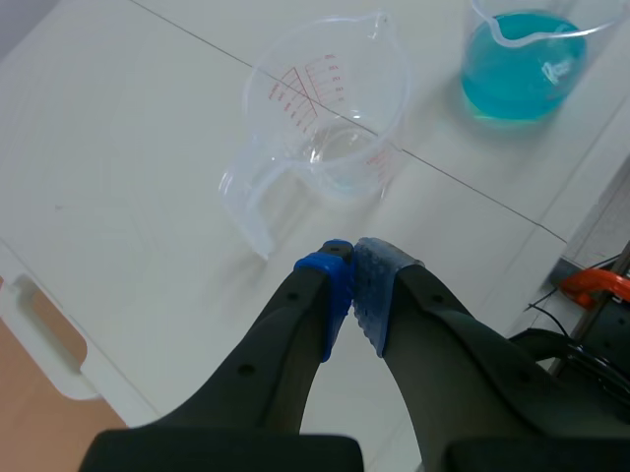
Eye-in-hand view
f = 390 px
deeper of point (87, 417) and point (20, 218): Point (20, 218)
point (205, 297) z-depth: 285 mm
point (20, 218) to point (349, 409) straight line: 331 mm
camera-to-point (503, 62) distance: 227 mm
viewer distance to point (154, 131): 343 mm
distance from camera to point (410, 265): 105 mm
